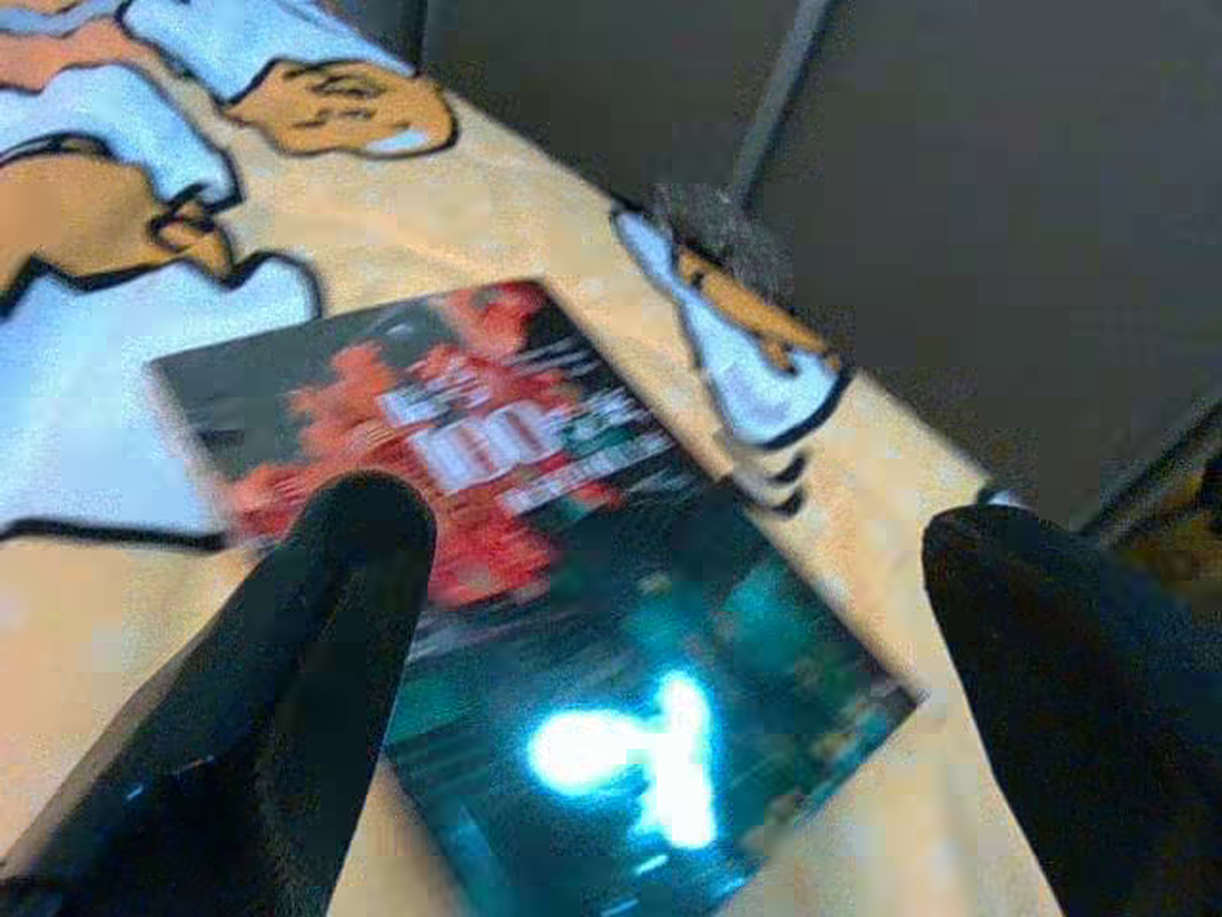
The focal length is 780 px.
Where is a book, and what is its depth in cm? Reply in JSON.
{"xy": [634, 696], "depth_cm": 19.9}
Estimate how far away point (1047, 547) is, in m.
0.083
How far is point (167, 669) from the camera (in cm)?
6.5
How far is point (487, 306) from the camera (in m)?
0.281
